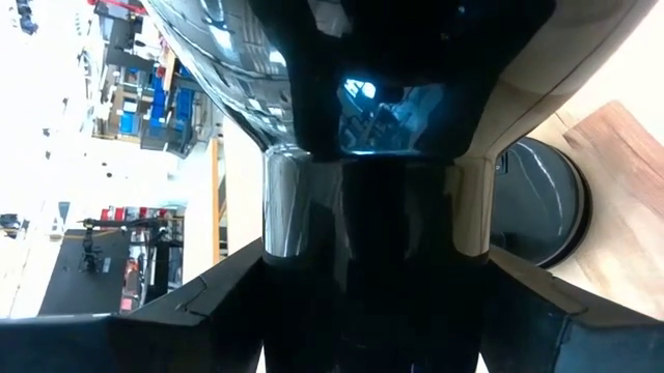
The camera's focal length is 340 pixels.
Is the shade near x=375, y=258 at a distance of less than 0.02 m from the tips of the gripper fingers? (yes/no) No.
